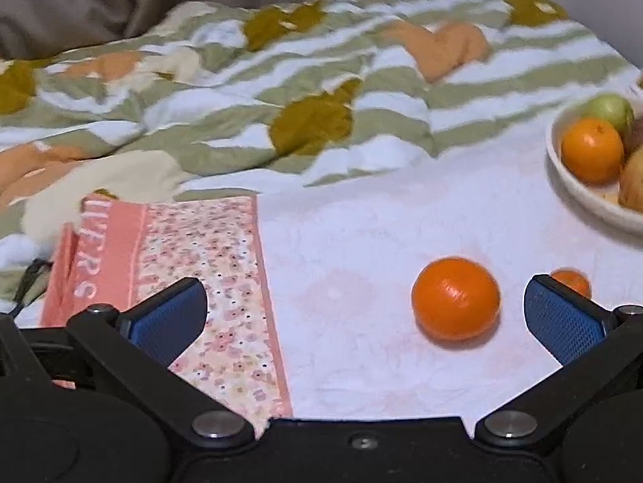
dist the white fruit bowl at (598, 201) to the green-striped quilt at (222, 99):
72.3 cm.
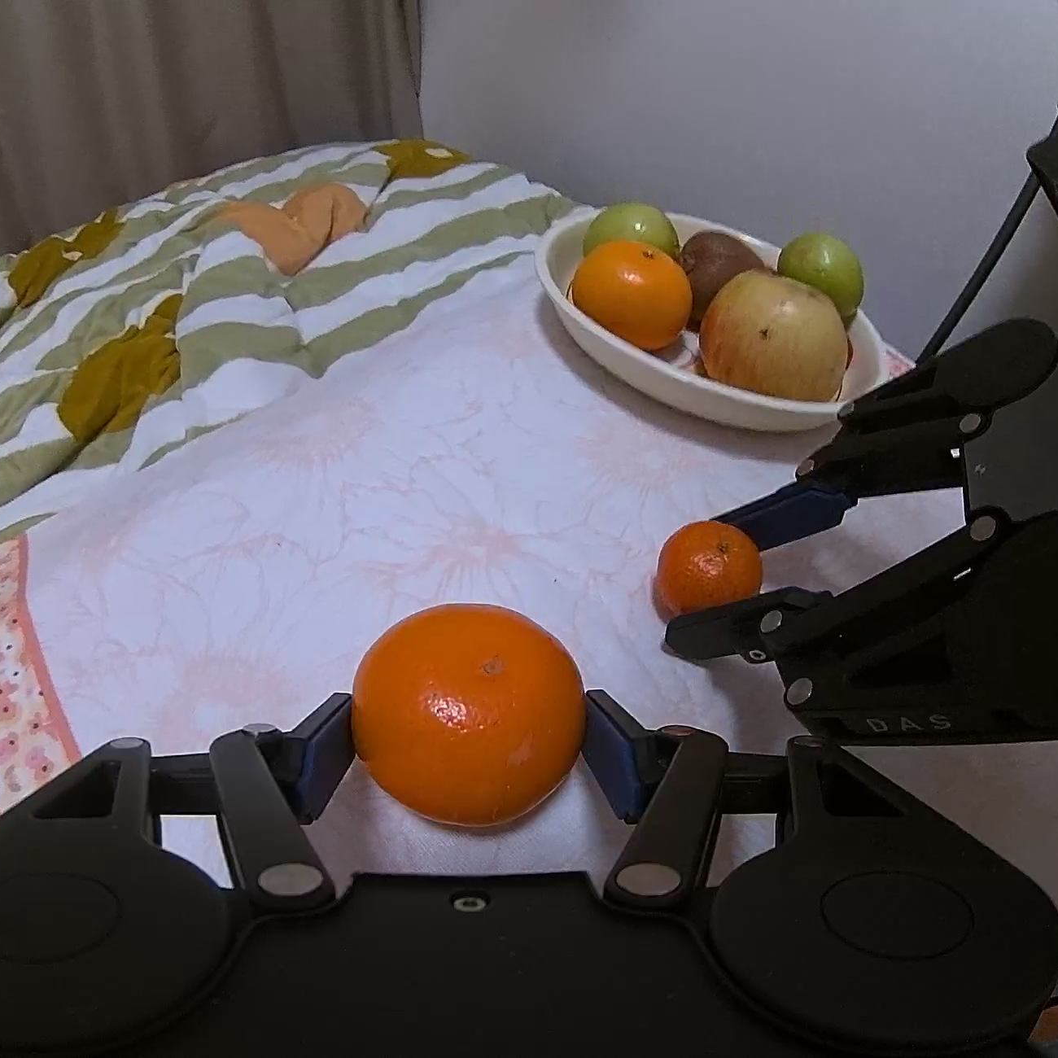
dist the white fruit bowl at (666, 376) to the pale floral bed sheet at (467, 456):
8.9 cm.
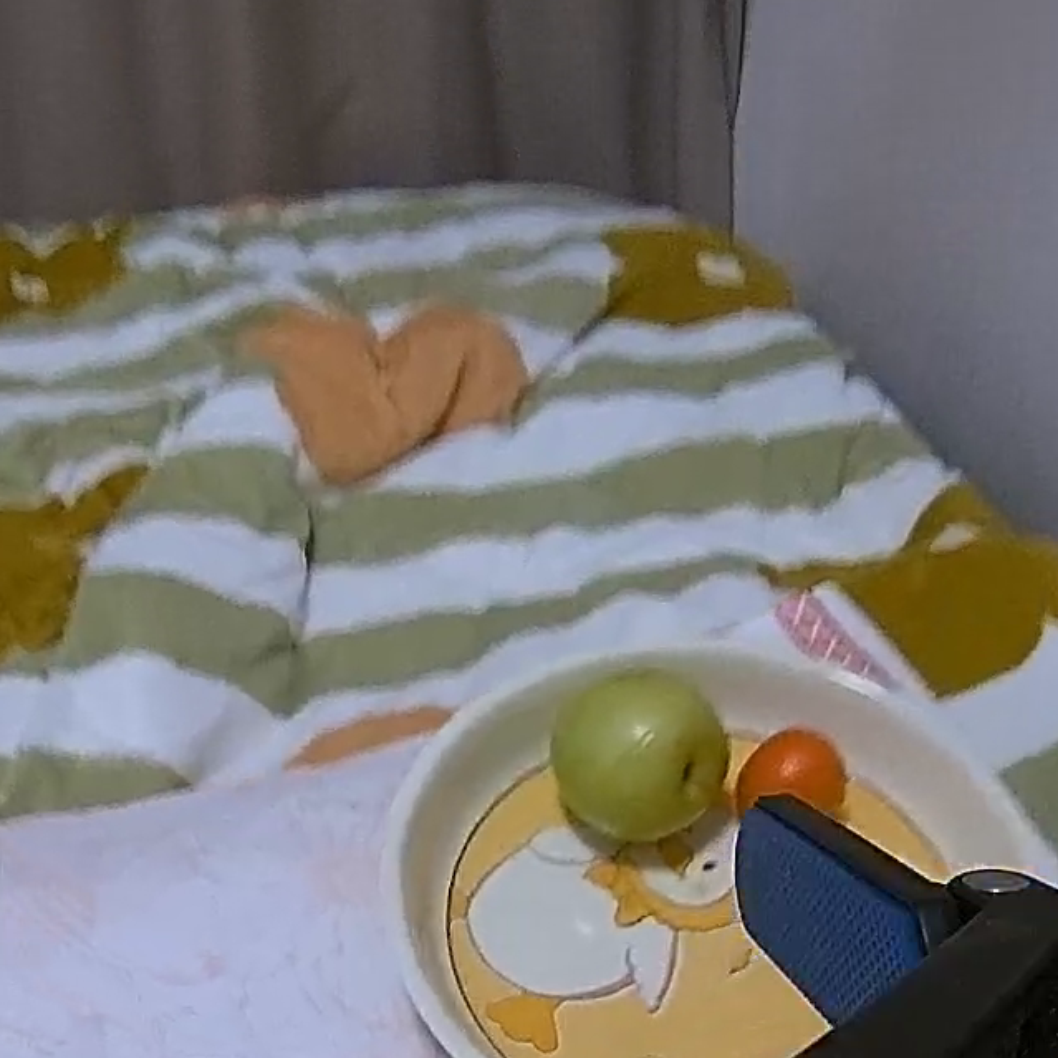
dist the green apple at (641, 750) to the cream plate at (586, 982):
7.1 cm.
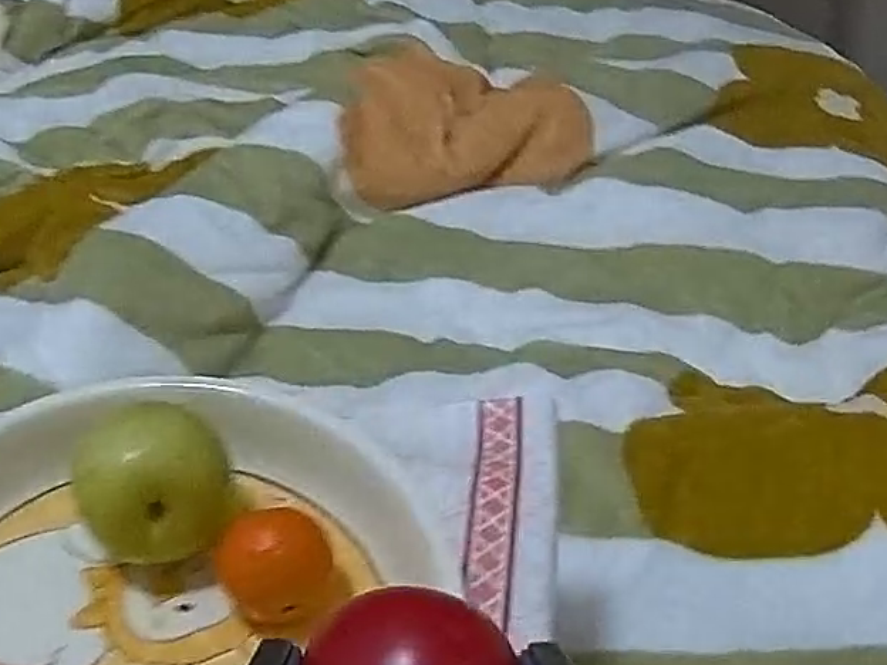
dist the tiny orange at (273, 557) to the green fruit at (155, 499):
4.3 cm.
